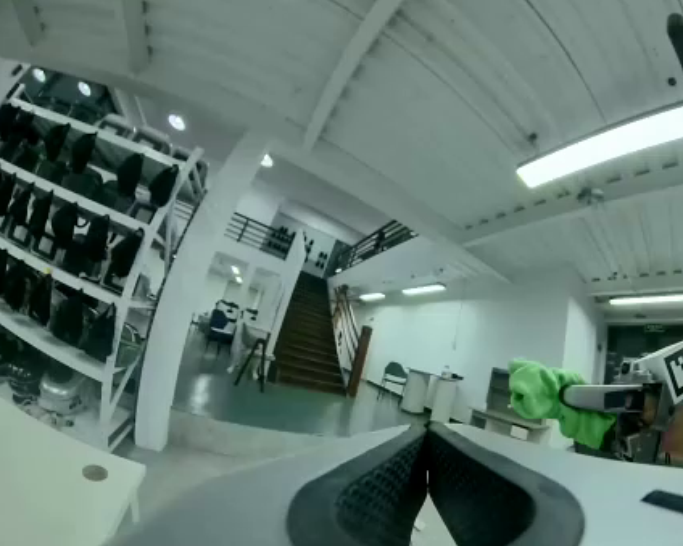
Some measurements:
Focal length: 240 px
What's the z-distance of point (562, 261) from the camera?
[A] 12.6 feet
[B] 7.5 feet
B
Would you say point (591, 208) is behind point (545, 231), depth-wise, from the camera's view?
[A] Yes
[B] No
B
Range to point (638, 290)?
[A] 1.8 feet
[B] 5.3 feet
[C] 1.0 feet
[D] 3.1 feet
B
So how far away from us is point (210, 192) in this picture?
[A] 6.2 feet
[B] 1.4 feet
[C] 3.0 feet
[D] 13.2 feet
A
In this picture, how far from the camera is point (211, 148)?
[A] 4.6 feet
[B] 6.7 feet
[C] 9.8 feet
C
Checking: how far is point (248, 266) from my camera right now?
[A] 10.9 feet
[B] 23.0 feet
B
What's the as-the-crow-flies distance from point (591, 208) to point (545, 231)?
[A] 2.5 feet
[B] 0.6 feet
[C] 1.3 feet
A
